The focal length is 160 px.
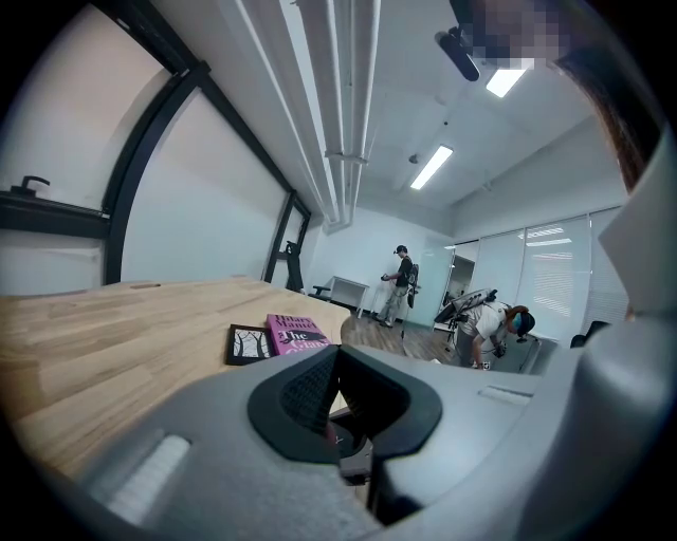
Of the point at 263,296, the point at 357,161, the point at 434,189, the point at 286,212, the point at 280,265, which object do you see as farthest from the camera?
the point at 434,189

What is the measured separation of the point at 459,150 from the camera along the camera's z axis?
6.532 ft

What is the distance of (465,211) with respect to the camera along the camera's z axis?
3398mm

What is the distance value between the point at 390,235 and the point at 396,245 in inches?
11.97

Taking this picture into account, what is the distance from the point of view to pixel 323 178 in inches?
75.61

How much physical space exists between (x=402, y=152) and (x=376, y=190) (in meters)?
1.466

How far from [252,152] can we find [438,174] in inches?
137.39

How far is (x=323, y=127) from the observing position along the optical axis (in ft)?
3.339

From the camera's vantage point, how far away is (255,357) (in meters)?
0.303

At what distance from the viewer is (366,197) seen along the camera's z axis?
13.096 feet

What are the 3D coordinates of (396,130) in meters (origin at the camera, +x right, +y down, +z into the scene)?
(0.937, -2.292, 2.060)

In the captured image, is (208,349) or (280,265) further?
(280,265)

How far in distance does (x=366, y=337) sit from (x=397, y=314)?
52.94 inches

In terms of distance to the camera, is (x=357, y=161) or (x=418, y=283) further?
(x=418, y=283)

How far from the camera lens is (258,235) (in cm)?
167.2

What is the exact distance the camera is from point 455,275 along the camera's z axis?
369.2cm

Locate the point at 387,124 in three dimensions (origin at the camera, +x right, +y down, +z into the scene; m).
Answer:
(0.773, -2.326, 1.975)

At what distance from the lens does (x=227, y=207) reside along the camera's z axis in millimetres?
1092

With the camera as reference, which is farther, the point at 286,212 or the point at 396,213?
the point at 396,213

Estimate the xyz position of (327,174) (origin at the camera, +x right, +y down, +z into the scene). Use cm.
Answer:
(-15.1, -119.2, 184.2)

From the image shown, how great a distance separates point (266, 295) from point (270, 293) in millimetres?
65

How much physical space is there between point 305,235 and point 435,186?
3.231 meters

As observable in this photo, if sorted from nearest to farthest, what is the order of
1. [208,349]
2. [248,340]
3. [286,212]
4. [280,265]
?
[208,349], [248,340], [286,212], [280,265]
